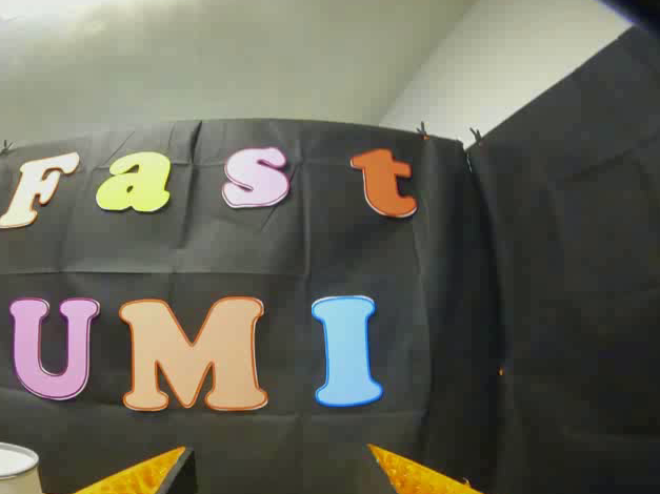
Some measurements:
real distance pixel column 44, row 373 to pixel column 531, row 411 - 48.7 inches.
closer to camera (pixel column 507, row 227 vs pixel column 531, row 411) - Pixel column 531, row 411.
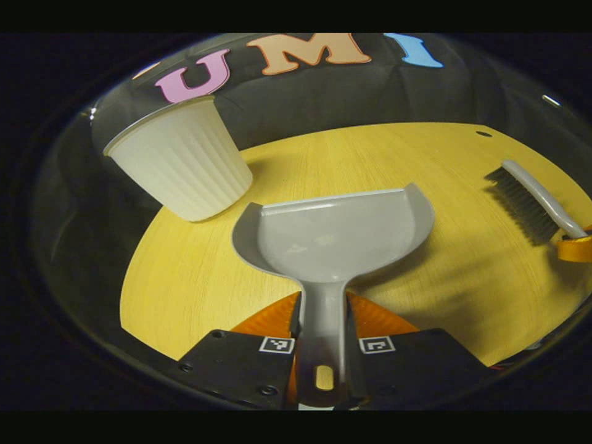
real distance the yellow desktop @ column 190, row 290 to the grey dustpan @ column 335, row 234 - 7.5 inches.
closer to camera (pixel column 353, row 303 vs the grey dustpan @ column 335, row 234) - Pixel column 353, row 303.
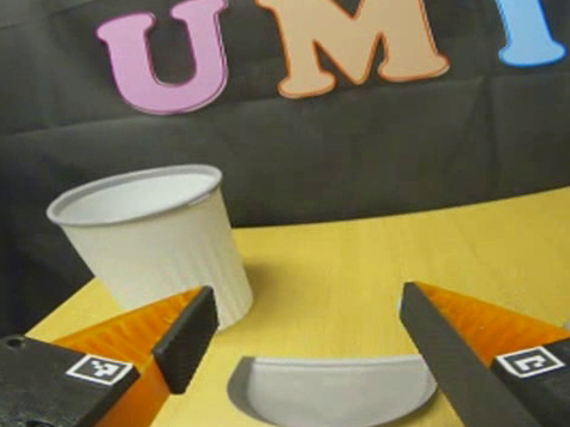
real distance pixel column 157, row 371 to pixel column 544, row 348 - 3.9 inches.
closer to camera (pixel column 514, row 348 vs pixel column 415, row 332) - Pixel column 514, row 348.
